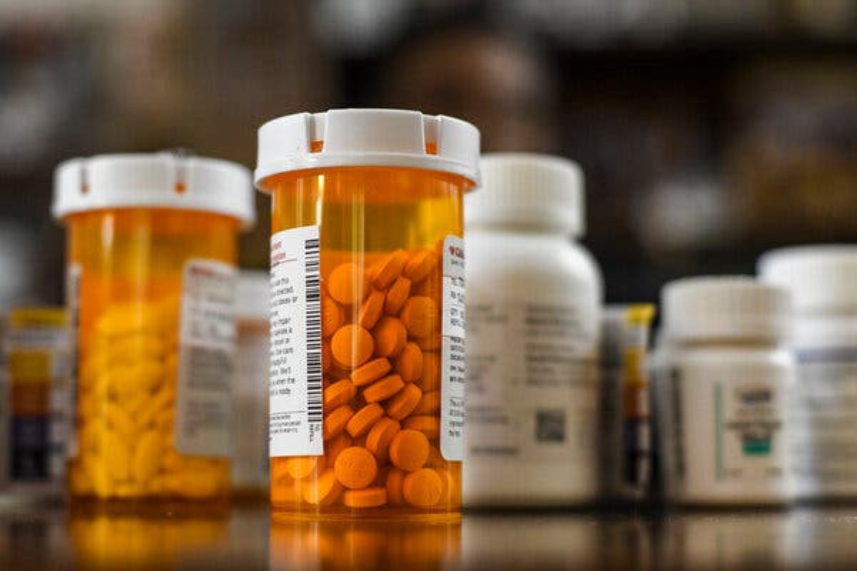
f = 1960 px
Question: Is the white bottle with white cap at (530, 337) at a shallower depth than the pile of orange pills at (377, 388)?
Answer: nope

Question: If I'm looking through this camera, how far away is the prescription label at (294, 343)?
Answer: 40.1 centimeters

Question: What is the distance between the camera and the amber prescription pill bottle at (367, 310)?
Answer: 39.6 centimeters

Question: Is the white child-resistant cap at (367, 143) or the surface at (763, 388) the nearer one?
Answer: the white child-resistant cap at (367, 143)

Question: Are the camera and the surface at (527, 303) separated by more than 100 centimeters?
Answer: nope

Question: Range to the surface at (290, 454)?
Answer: 39.9 centimeters

